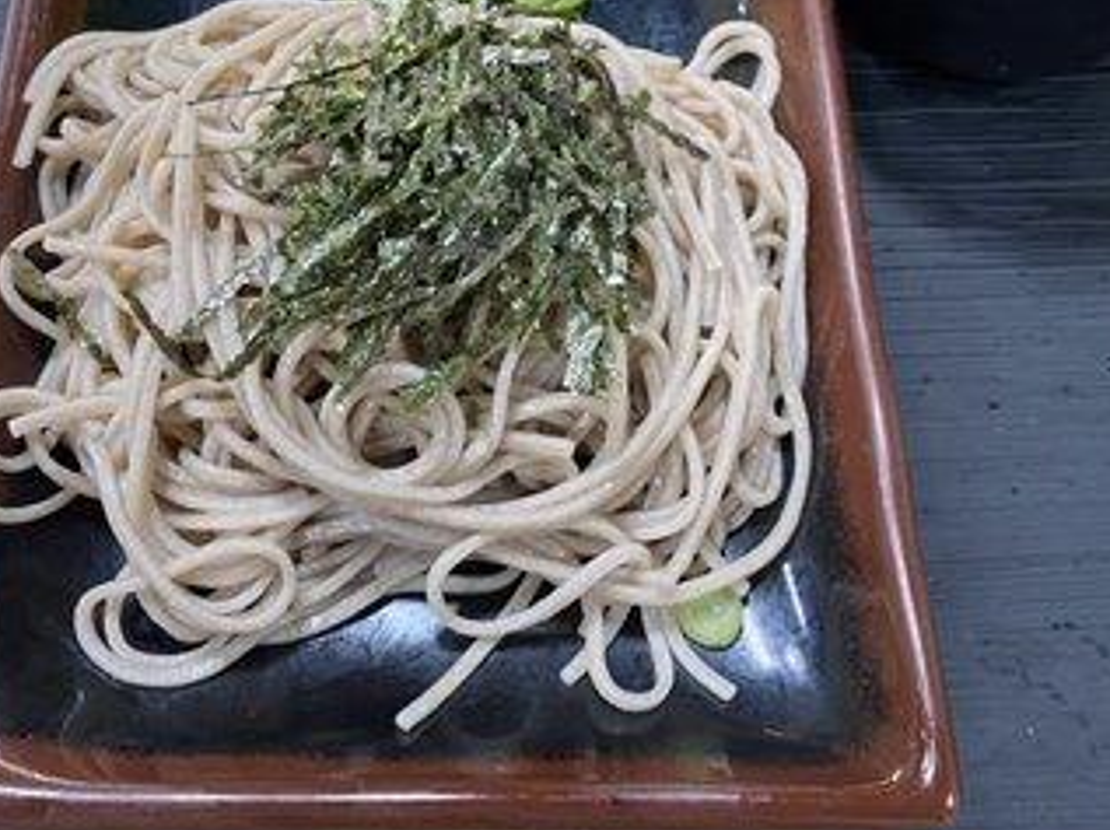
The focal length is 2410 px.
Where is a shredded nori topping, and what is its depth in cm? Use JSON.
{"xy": [449, 197], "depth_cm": 36.8}
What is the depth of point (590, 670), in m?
0.362
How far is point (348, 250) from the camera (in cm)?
36.8
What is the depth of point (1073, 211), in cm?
42.4
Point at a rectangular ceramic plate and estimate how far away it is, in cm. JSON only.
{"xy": [344, 691], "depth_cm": 36.3}
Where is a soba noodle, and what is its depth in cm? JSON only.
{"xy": [365, 453], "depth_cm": 37.9}
